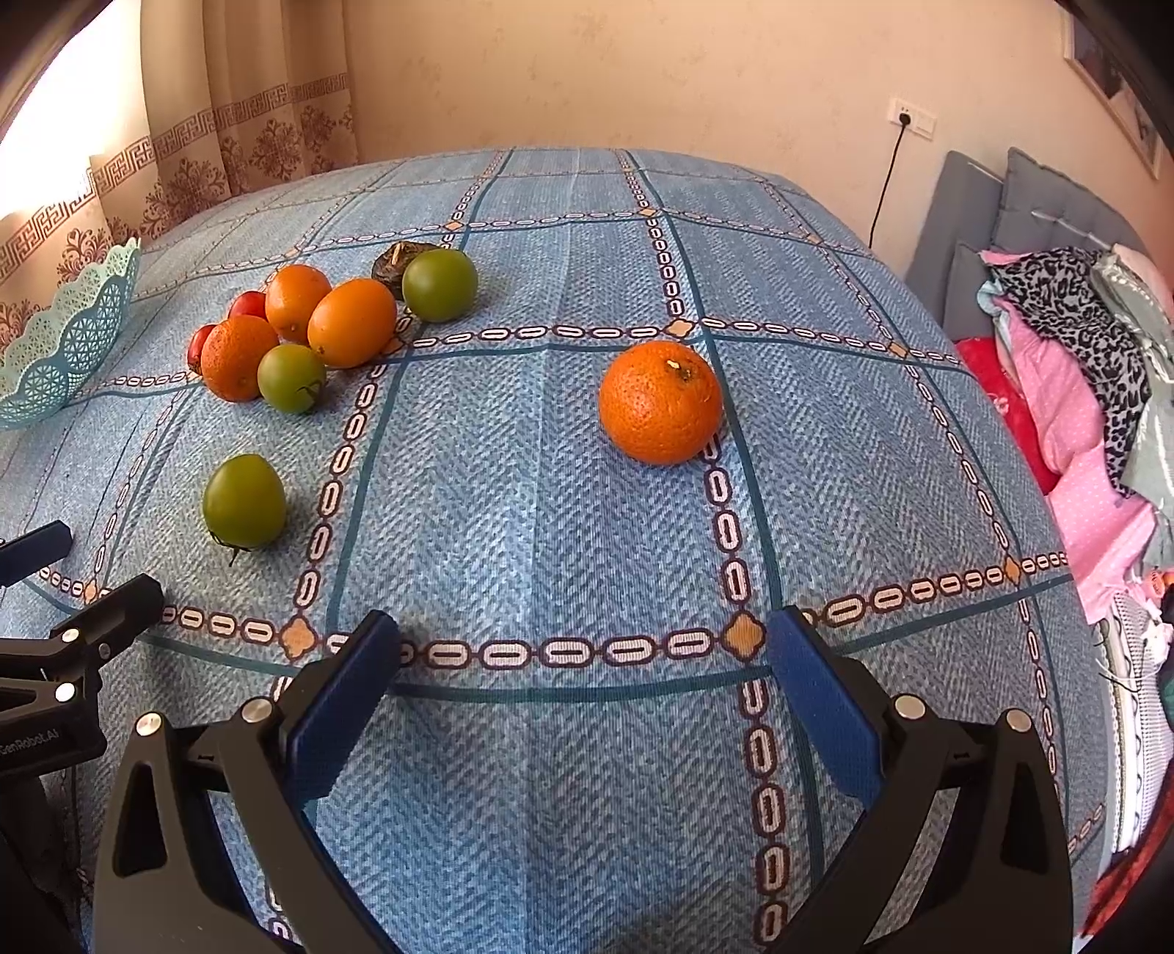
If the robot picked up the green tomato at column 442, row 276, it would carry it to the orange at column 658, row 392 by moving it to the right in the frame.
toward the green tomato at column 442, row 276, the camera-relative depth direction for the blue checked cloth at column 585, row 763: farther
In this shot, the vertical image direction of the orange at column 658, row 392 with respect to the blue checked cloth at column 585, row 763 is up.
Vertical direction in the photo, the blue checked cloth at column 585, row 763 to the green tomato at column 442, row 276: up.
